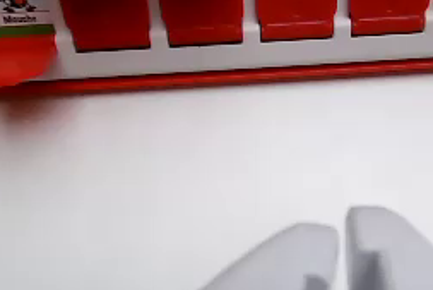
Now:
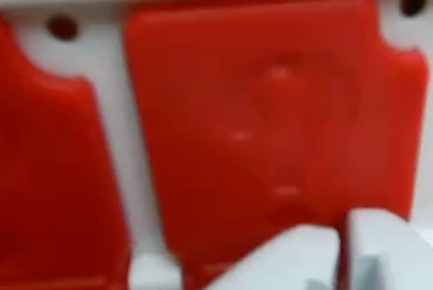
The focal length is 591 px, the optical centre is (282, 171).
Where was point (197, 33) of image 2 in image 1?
out of view
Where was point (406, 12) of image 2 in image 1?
out of view
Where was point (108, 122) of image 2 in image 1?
out of view
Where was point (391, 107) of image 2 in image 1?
out of view
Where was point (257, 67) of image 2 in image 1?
out of view
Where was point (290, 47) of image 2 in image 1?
out of view
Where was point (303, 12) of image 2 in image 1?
out of view
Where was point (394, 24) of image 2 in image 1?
out of view
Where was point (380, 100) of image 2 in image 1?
out of view
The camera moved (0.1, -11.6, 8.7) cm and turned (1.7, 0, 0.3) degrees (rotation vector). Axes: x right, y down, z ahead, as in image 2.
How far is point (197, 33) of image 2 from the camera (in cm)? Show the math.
Match in image 1: out of view, so can't triangulate
Estimated depth ≈ 5.0 cm
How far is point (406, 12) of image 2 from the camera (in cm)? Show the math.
Match in image 1: out of view, so can't triangulate
Estimated depth ≈ 5.4 cm
